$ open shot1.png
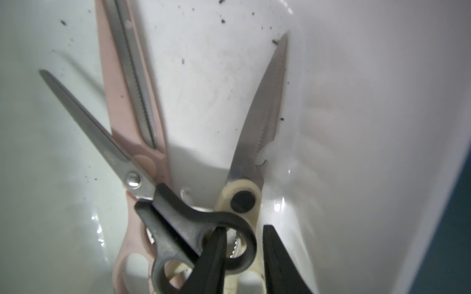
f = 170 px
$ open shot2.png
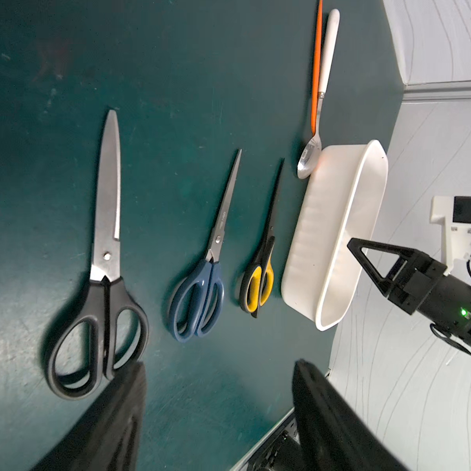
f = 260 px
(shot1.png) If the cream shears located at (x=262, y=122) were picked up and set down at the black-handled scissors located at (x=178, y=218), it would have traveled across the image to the left.
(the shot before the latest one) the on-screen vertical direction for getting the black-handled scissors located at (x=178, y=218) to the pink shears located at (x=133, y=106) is up
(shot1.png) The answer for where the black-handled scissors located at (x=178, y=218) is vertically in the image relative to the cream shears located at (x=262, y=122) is down.
